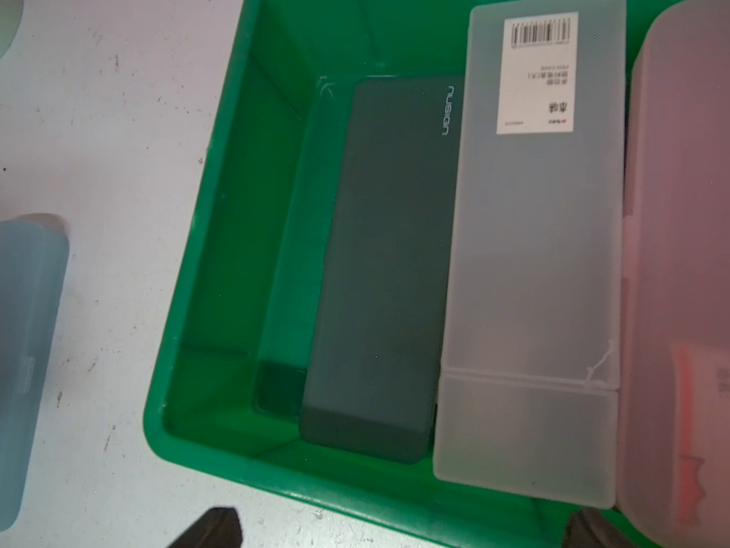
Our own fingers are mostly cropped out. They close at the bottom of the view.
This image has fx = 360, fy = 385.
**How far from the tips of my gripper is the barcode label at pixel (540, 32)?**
206 millimeters

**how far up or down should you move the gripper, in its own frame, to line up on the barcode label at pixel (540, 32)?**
up: 127 millimeters

